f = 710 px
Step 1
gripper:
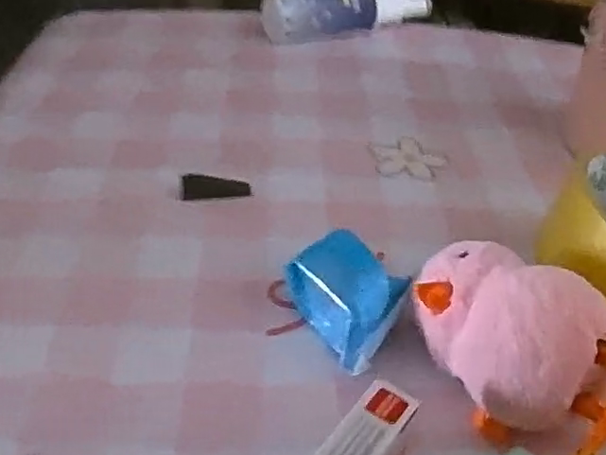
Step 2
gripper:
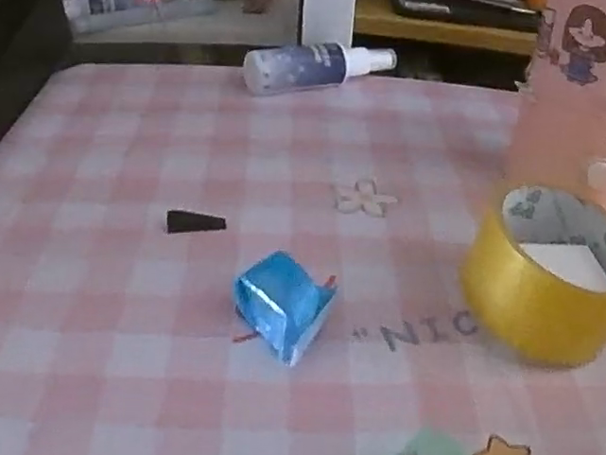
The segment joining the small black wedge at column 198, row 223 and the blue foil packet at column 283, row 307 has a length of 96 mm.
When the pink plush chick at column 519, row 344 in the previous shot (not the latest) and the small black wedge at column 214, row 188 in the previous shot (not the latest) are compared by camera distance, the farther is the small black wedge.
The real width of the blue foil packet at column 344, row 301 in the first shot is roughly 44 mm.
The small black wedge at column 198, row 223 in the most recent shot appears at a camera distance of 372 mm.
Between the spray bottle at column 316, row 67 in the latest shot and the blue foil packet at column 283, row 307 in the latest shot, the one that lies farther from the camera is the spray bottle.
